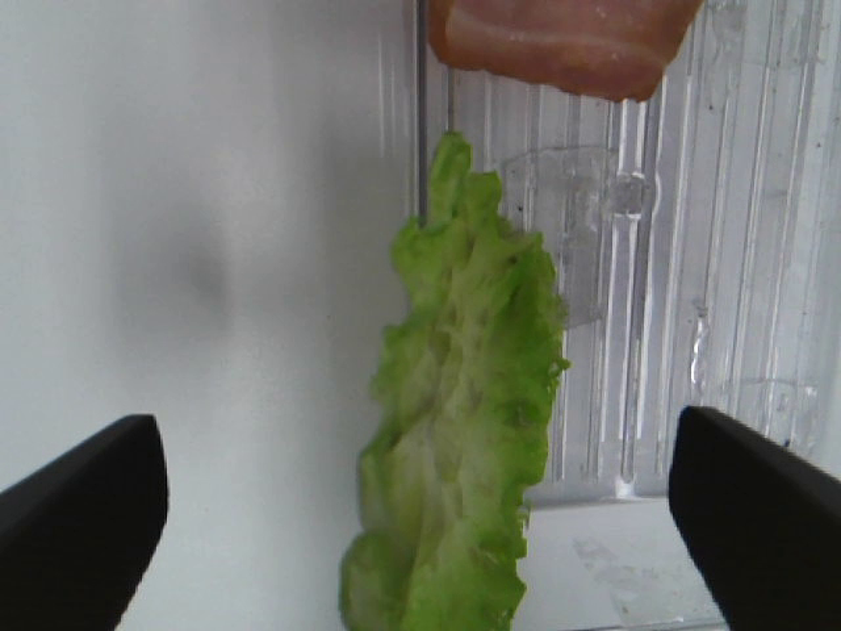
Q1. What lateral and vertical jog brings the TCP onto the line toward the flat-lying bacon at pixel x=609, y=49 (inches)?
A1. 2 inches to the right and 3 inches up in the end effector's frame.

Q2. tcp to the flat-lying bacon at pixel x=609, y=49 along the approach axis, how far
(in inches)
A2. 3 inches forward.

